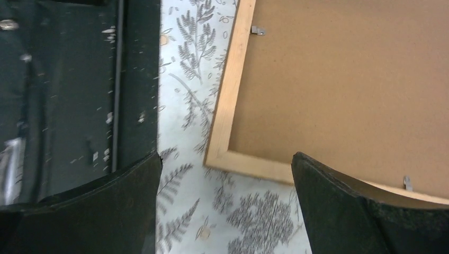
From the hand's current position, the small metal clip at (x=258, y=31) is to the right.
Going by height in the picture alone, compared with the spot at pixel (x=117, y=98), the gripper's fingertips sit lower.
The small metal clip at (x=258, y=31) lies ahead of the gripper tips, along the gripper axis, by 13.9 centimeters.
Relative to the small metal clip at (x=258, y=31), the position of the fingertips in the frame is lower.
